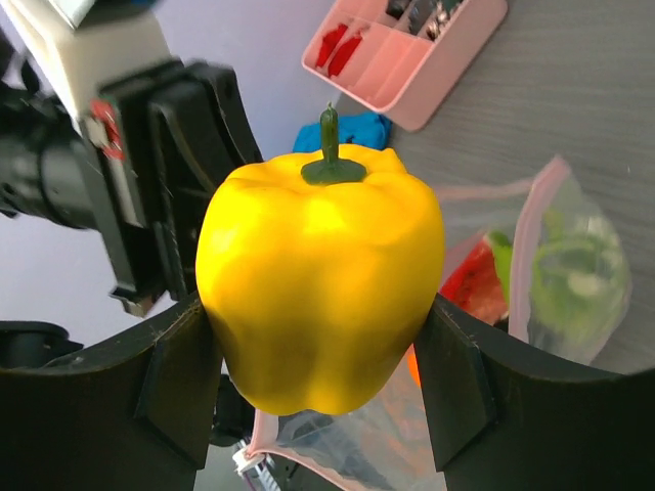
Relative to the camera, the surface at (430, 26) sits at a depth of 548 mm.
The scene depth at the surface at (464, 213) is 515 mm.
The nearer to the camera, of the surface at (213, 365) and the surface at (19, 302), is the surface at (213, 365).
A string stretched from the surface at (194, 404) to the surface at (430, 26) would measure 588 mm.
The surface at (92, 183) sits 147 mm from the camera.
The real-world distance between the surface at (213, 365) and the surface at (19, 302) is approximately 732 mm.
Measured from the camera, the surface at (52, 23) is 121 mm away.
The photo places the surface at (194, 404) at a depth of 104 mm.
